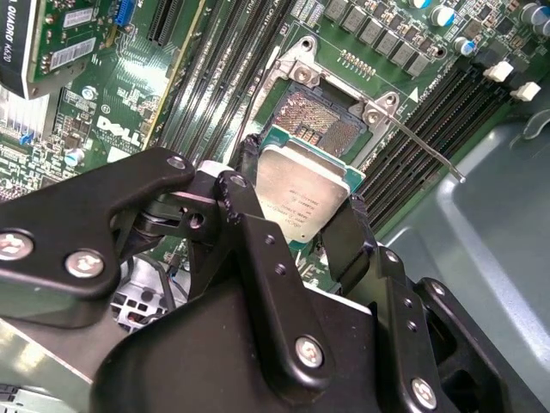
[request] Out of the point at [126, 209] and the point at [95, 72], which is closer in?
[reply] point at [126, 209]
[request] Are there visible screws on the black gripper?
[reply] Yes, there are.
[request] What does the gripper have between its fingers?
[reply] The gripper is holding a square processor with a silver metal top.
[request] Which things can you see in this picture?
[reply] I can see a green circuit board, a processor, a CPU socket, memory slots, a graphics card and a black robotic gripper.
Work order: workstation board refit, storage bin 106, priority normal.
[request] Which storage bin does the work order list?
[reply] The work order lists storage bin 106.
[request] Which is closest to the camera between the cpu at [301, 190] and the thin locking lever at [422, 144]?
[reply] cpu
